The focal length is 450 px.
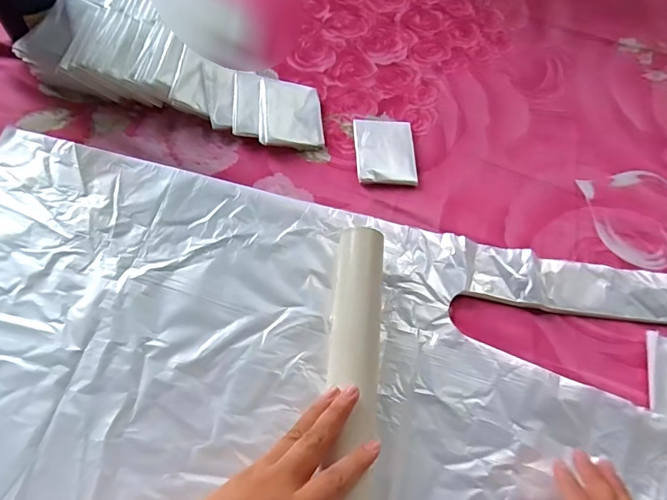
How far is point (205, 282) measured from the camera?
15.35 inches

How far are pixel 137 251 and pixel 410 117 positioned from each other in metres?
0.325

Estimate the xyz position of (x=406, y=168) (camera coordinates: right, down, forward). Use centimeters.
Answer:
(7.6, -8.6, 46.9)

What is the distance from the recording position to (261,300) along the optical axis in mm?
387

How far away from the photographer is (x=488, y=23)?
0.599 meters

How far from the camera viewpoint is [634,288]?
0.426m

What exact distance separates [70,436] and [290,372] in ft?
0.554

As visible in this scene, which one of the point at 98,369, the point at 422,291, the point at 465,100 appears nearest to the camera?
the point at 98,369

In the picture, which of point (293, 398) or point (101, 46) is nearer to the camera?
point (293, 398)

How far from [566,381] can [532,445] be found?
62 mm

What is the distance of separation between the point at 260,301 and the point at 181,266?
0.079 meters

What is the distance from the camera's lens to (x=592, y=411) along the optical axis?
0.367m

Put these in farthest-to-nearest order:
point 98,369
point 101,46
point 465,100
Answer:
point 465,100
point 101,46
point 98,369

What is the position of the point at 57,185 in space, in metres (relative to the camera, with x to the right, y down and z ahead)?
(-0.262, -0.061, 0.415)

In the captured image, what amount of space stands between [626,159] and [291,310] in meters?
0.416

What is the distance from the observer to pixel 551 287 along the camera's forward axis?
0.419 meters

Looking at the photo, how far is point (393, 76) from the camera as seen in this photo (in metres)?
0.538

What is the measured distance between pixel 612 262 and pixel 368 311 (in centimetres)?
26.3

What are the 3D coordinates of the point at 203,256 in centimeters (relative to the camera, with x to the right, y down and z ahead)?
(-11.8, 0.6, 40.0)

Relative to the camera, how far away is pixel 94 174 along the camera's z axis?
0.424m

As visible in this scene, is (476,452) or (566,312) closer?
(476,452)

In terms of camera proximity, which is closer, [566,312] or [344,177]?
[566,312]

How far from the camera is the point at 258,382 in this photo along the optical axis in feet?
1.166
